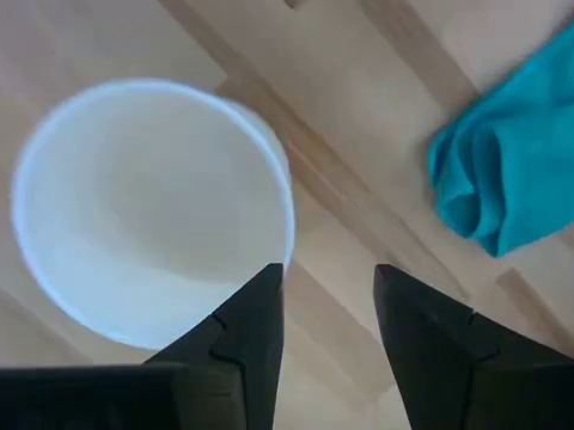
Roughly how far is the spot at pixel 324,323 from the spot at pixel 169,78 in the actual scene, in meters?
0.160 meters.

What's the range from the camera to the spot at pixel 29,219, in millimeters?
123 millimeters.

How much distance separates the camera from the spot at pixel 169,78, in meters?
0.198 meters.

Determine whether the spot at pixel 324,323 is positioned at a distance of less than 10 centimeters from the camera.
No.

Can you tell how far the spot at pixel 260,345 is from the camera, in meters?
0.067 meters.

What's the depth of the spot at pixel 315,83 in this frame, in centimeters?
19.7 centimeters.

